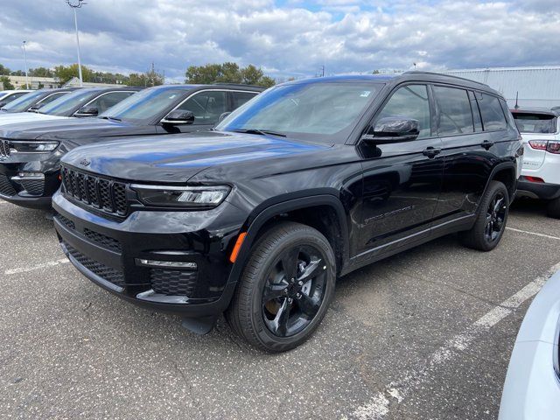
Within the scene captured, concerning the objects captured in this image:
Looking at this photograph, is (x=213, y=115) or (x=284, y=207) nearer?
(x=284, y=207)

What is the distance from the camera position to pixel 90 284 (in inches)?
139

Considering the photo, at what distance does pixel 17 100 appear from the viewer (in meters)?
11.9

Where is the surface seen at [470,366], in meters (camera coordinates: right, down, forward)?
(1.18, 0.97, 2.62)

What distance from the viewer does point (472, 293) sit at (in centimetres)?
364

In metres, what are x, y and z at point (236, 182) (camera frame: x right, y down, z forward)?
(-0.23, -0.15, 2.27)

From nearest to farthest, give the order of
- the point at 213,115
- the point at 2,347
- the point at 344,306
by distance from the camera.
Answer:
the point at 2,347 → the point at 344,306 → the point at 213,115

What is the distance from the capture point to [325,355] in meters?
2.68

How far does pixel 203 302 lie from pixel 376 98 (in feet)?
6.49

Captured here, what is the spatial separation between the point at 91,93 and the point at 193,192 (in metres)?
7.39

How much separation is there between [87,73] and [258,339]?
3419 inches

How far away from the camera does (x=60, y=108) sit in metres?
8.21

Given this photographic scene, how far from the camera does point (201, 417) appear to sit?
213 cm

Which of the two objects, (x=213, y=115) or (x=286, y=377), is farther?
(x=213, y=115)

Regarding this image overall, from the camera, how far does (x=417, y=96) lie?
3578 millimetres

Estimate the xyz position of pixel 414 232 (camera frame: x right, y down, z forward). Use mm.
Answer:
(1132, 188, 3562)

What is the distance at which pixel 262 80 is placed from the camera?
6881cm

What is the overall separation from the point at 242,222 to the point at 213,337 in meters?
1.03

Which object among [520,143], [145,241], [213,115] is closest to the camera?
[145,241]

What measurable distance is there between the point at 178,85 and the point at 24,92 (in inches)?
474

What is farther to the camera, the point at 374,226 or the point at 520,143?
the point at 520,143

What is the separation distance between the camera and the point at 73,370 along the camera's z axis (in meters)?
2.46

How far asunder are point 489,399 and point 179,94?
515cm
